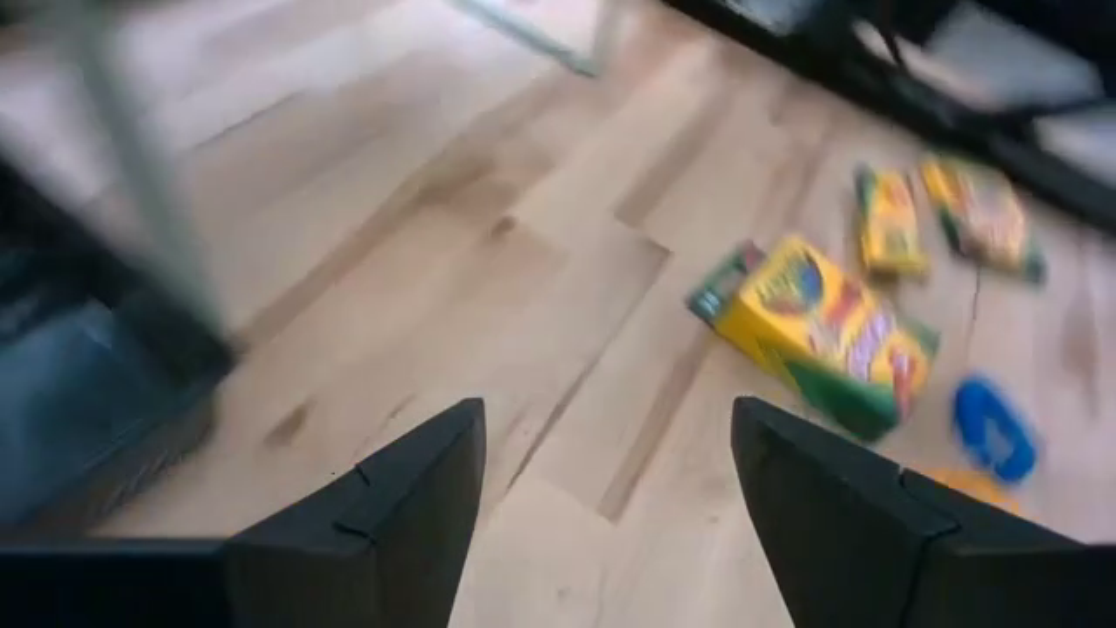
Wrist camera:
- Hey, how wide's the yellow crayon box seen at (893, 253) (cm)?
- 3.6 centimetres
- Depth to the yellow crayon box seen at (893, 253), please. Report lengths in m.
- 0.344 metres
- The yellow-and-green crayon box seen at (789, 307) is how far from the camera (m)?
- 0.282 metres
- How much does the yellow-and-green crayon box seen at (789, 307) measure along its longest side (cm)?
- 11.8 centimetres
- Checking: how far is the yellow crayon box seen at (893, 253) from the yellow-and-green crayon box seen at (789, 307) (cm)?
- 11.4 centimetres
